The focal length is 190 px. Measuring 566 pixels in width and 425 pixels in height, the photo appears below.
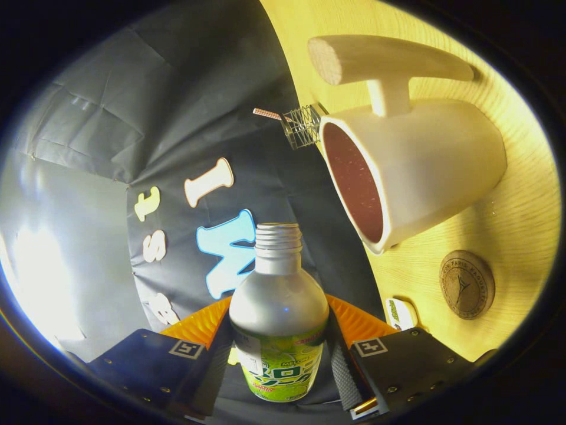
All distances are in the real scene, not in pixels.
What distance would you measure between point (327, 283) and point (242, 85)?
37.35 inches

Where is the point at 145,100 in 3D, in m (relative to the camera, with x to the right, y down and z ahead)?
(-0.644, -0.626, 0.579)

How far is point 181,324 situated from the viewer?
82 mm

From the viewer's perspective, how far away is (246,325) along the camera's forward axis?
0.292ft

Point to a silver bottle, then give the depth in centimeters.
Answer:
(278, 301), 9.2 centimeters

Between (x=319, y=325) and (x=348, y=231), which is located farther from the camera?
(x=348, y=231)

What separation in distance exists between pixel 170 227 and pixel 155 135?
1.925 ft

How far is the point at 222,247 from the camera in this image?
69.4 cm

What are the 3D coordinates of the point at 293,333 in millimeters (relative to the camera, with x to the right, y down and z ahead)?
(6, 74, 84)

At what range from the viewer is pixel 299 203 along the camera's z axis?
2.113 feet

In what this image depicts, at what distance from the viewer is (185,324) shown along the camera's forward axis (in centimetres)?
8.3

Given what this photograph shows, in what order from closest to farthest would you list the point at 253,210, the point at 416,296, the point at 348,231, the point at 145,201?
the point at 416,296
the point at 348,231
the point at 253,210
the point at 145,201

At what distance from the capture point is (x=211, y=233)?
28.57 inches

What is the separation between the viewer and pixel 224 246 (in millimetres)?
692

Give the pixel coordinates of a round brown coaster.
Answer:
(466, 284)

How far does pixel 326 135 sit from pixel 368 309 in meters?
0.61

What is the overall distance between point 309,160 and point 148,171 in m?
1.01

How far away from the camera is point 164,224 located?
2.797 feet

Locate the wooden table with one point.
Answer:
(522, 224)

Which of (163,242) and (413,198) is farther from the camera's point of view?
(163,242)

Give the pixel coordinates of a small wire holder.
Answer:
(303, 125)

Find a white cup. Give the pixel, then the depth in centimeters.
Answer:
(428, 171), 5.1 centimeters
